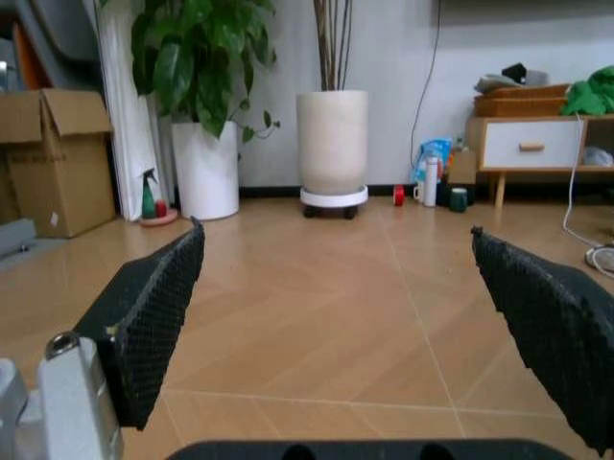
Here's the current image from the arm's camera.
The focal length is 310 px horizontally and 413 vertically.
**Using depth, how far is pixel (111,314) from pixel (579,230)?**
75.6 in

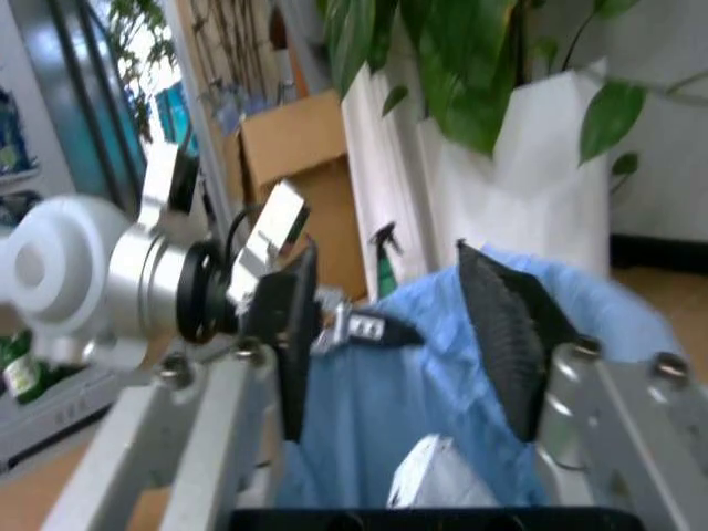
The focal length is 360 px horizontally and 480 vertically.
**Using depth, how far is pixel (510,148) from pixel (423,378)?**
18.5 in

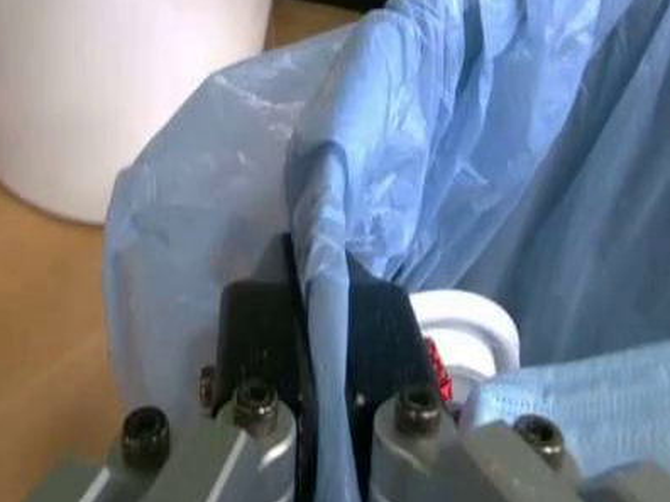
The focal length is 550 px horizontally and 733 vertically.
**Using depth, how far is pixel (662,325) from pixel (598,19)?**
4.1 in

